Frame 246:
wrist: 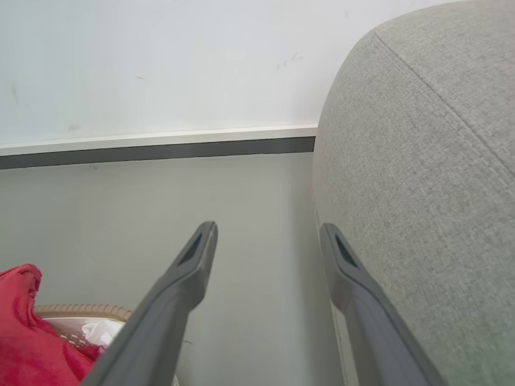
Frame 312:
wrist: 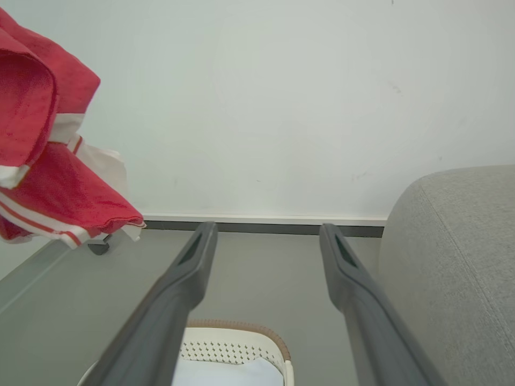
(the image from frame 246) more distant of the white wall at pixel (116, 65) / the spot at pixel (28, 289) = the white wall at pixel (116, 65)
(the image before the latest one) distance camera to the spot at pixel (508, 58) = 0.133 meters
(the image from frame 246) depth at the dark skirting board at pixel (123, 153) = 0.634 meters
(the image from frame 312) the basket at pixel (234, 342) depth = 0.447 meters
